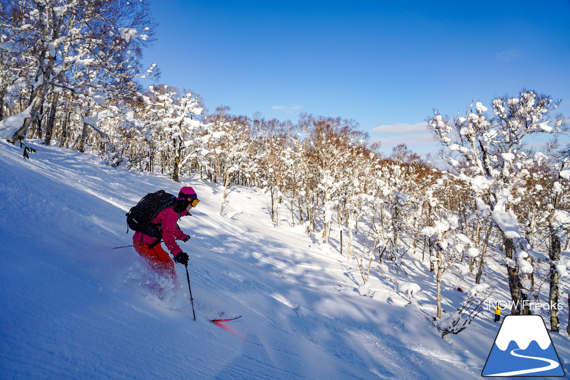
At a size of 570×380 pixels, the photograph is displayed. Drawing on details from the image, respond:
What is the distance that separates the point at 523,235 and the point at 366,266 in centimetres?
819

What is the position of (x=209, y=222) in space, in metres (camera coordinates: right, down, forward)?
(-4.17, 1.78, 14.05)

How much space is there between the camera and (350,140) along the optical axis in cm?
2055

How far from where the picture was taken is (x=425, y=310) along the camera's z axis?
29.1ft

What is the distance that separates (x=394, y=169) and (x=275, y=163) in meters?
10.0

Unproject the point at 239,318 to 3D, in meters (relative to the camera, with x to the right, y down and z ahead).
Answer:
(-0.77, 2.15, 4.23)

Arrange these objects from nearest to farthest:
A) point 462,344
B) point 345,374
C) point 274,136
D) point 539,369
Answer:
1. point 345,374
2. point 539,369
3. point 462,344
4. point 274,136

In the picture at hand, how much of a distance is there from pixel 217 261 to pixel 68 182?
185 inches

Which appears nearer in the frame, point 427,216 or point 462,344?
point 462,344

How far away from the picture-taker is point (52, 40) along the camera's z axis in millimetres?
8562

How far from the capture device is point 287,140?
2631 centimetres

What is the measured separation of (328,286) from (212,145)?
69.0ft

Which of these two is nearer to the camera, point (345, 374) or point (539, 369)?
point (345, 374)

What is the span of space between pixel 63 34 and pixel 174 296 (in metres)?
11.3

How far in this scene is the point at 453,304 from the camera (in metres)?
13.2

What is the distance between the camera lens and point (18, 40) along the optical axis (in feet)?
28.1

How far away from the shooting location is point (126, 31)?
9.09 m

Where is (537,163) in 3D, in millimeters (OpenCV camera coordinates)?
(9703, -1028, 9711)

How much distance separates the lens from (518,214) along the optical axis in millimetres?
21438

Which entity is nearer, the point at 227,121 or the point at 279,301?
the point at 279,301

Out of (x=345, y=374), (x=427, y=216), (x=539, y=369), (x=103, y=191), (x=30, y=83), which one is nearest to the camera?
(x=345, y=374)

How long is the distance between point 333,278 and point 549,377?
656 centimetres

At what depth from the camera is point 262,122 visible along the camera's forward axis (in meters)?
35.6
